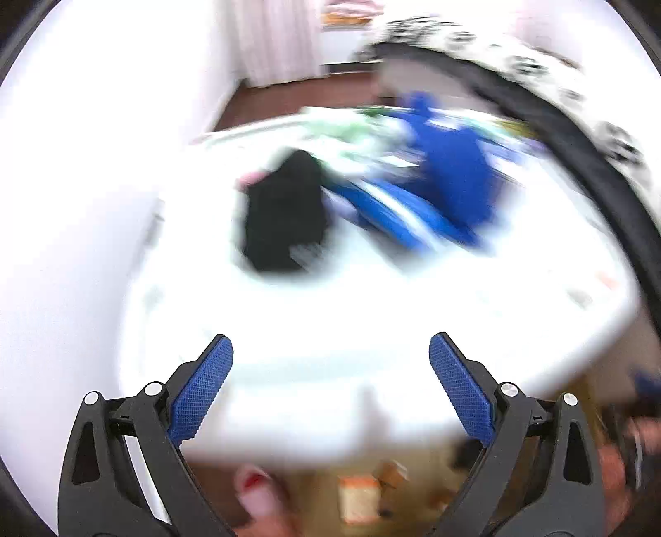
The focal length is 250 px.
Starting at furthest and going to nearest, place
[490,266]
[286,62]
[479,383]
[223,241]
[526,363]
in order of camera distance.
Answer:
[286,62]
[223,241]
[490,266]
[526,363]
[479,383]

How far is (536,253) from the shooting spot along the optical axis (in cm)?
21.6

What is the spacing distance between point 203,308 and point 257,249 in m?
0.073

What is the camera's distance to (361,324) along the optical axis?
190mm

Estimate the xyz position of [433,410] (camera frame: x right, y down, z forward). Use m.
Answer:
(0.071, 0.100, 0.149)

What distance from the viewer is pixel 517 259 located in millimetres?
213

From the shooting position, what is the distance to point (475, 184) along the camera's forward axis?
0.195 meters

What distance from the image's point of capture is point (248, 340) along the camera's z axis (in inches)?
7.34

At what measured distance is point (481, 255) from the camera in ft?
0.715

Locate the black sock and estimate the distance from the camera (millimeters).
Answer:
(285, 219), 196 millimeters

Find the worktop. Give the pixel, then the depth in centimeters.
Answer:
(372, 322), 19.1 centimeters

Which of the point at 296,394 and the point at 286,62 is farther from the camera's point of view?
the point at 286,62

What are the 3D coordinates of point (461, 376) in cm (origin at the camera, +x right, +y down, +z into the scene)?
(4.7, 3.9, 7.8)

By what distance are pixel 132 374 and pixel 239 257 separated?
156mm

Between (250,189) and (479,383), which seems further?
(250,189)

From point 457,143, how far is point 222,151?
329 mm

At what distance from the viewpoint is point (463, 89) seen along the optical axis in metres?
0.580

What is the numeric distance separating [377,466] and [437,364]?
0.324 ft

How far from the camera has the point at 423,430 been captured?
141 millimetres
